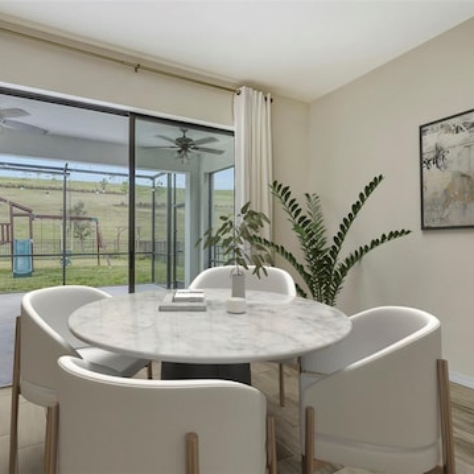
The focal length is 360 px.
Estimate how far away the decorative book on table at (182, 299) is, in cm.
169.9
